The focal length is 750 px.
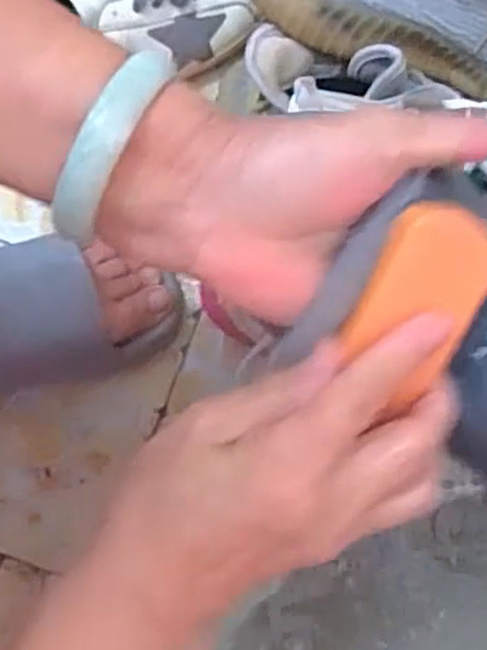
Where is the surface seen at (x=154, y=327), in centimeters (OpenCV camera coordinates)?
(-6.3, 0.1, 57.9)

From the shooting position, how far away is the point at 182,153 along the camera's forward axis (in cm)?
26.4

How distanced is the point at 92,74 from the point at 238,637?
34.7 cm

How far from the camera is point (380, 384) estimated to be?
268mm

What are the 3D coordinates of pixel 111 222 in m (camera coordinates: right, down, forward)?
(-0.046, -0.037, 0.282)

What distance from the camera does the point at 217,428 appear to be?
0.28 metres

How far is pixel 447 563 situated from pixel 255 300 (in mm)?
259

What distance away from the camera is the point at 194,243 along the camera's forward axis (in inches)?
10.99

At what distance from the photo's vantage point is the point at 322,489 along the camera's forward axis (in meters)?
0.26

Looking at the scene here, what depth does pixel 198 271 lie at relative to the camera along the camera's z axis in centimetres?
28.4

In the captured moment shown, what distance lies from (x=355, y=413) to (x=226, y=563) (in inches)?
2.73

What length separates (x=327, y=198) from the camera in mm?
269

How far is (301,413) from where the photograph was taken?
27.3 centimetres

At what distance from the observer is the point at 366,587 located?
0.46 m

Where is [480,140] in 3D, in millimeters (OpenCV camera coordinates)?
(89, -69, 271)

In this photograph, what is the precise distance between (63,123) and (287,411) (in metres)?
0.12

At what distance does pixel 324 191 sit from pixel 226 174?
1.38 inches
